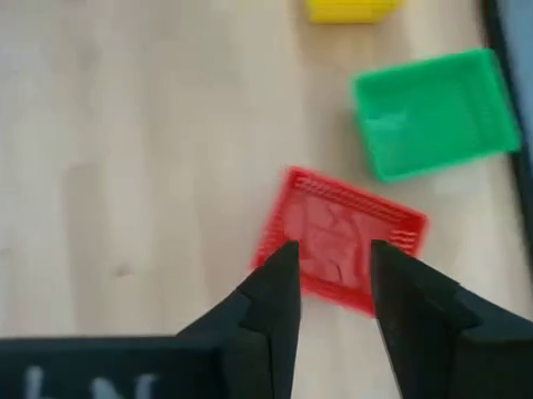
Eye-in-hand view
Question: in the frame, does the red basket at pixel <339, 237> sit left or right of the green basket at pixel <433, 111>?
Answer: left

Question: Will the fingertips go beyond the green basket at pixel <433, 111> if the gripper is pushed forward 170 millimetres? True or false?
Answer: false

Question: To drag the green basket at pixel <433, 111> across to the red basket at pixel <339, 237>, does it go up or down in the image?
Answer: down

